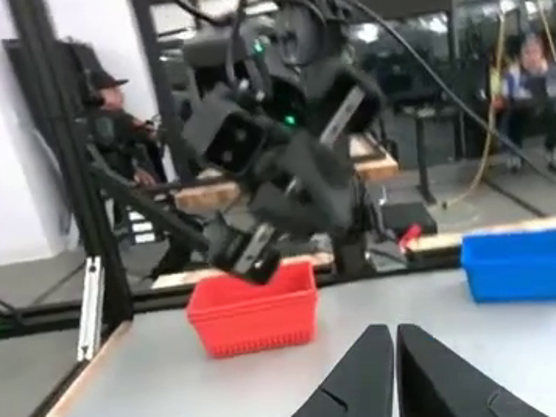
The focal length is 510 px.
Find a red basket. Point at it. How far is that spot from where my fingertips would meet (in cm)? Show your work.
Where the fingertips would meet: at (404, 352), depth ≈ 10.9 cm
Red basket: at (253, 307), depth ≈ 57.3 cm
Forward = object depth − fingertip depth = 57.3 − 10.9 = 46.4 cm
Right of the fingertips ≈ -12.5 cm
Down from the fingertips ≈ 2.8 cm
Distance = √(forward² + right² + down²) = √(46.4² + (-12.5)² + 2.8²) = 48.1 cm
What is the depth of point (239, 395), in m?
0.529
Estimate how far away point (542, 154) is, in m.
3.856
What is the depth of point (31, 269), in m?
3.294
